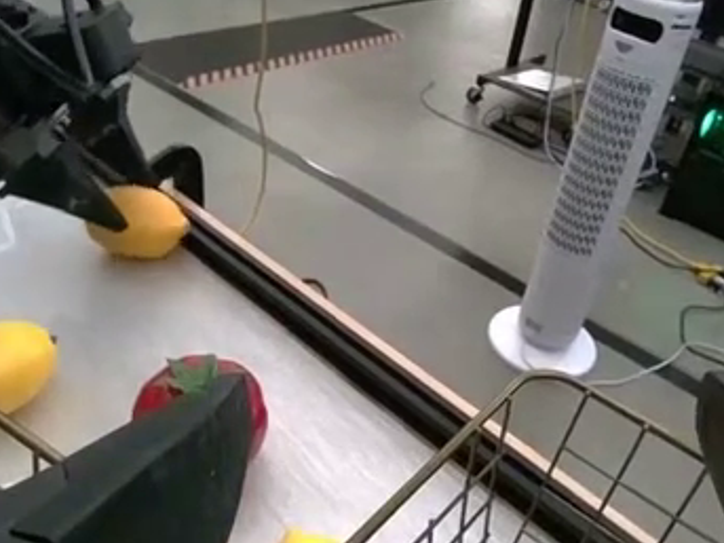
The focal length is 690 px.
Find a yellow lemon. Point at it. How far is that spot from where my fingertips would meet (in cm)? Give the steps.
Where the fingertips would meet: pixel (479, 408), depth ≈ 10.9 cm
Yellow lemon: pixel (157, 222), depth ≈ 51.4 cm
Forward = object depth - fingertip depth = 51.4 - 10.9 = 40.5 cm
Right of the fingertips ≈ -20.1 cm
Down from the fingertips ≈ -6.9 cm
Distance = sqrt(forward^2 + right^2 + down^2) = sqrt(40.5^2 + (-20.1)^2 + (-6.9)^2) = 45.7 cm
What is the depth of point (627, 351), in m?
1.918
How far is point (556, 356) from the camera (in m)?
1.827
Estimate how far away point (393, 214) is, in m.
2.314
